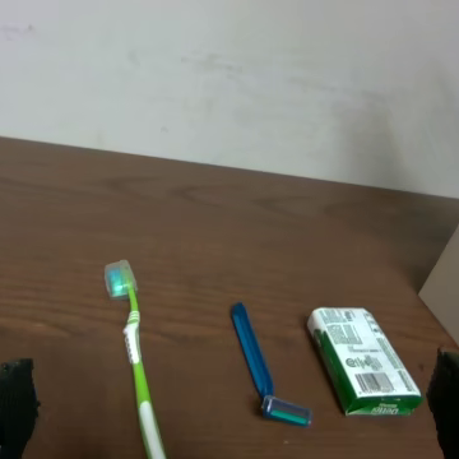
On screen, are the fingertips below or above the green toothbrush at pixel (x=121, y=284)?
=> below
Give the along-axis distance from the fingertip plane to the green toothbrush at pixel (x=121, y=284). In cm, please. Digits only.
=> 21.9
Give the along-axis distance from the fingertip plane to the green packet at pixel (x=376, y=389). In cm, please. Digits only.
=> 13.7
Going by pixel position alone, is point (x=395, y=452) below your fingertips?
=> yes
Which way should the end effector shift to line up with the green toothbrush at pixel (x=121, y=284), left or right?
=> left
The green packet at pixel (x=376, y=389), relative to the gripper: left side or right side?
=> right
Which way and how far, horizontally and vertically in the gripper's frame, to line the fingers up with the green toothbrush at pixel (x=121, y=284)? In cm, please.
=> left: 8.6; down: 12.0
